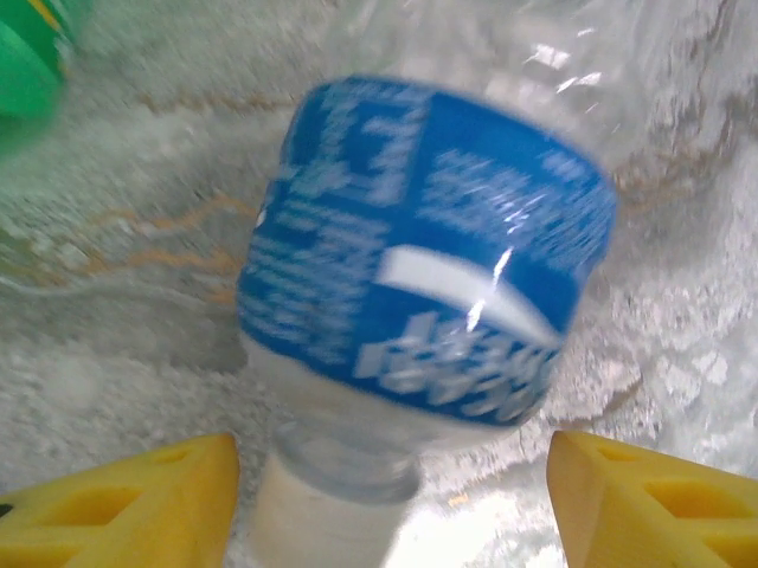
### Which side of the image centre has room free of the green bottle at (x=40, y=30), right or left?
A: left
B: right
B: right

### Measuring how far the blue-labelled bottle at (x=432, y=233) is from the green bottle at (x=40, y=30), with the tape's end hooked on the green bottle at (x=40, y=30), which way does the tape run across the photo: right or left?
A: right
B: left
A: right

